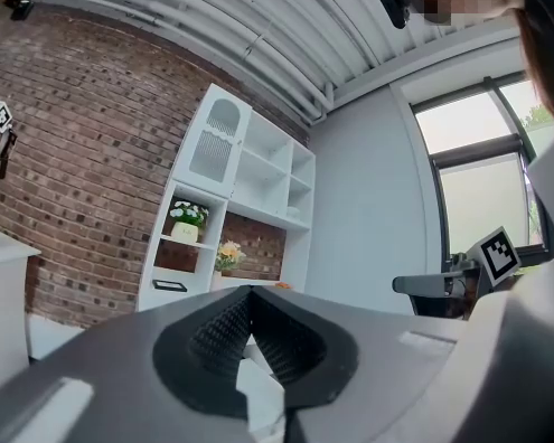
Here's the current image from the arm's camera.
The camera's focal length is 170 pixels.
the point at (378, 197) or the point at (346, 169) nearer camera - The point at (378, 197).
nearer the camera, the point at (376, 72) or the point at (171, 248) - The point at (171, 248).
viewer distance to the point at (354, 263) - 1.3 m.
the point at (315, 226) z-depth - 1.7 m.
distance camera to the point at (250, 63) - 1.1 m.
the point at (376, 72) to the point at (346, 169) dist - 1.1 m.
